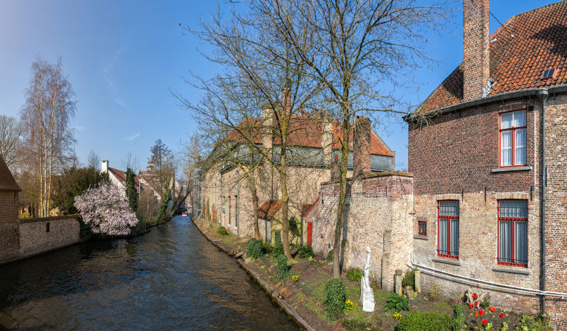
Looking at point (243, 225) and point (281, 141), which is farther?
point (243, 225)

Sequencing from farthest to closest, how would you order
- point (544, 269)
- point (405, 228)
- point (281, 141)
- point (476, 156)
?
point (281, 141) → point (405, 228) → point (476, 156) → point (544, 269)

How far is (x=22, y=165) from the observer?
37263 millimetres

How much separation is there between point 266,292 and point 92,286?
27.0ft

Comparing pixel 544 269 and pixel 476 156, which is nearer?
pixel 544 269

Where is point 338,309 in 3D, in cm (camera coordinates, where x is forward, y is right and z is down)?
(1059, 166, 428)

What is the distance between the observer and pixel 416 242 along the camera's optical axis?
12706mm

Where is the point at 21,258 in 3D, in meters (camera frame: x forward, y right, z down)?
(24.67, -15.65, 5.71)

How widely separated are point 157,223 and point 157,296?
1379 inches

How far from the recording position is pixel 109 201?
32797mm

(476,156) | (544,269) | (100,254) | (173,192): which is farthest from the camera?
(173,192)

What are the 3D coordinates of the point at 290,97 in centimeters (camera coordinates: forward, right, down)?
(1775, 42, -328)

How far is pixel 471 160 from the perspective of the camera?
10.8 m

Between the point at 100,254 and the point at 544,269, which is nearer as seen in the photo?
the point at 544,269

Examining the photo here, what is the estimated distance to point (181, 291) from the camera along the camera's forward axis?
16594 mm

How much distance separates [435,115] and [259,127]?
7.92 m

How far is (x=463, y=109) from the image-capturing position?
36.7 feet

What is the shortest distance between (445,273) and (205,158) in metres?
15.7

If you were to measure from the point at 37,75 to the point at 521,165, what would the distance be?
3241 cm

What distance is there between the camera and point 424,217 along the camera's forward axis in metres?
12.5

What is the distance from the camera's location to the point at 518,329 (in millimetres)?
8670

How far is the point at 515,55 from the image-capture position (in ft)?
37.2

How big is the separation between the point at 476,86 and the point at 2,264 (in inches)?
1039
